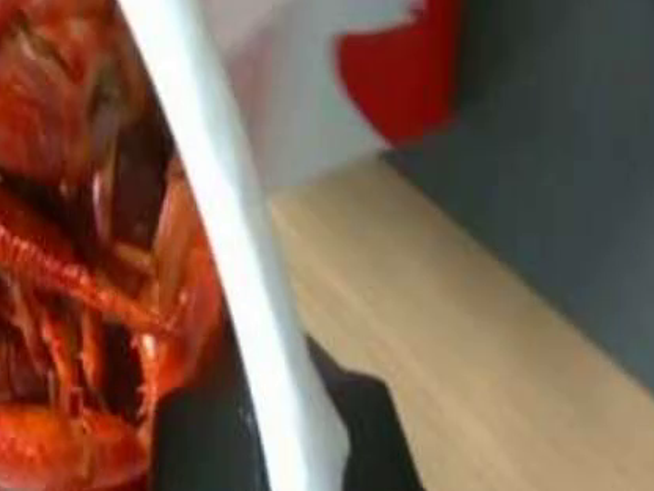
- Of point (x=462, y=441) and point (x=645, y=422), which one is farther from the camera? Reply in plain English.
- I think point (x=462, y=441).
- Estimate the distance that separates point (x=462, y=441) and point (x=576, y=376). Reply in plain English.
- 4.1 inches
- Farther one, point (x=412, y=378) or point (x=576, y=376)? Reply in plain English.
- Point (x=412, y=378), I'd say.
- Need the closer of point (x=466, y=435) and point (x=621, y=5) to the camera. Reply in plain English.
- Point (x=621, y=5) is nearer the lens.
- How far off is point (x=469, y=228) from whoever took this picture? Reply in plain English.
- It's 19.1 inches away.
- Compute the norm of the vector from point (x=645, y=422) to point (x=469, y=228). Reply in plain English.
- Close to 4.9 inches.
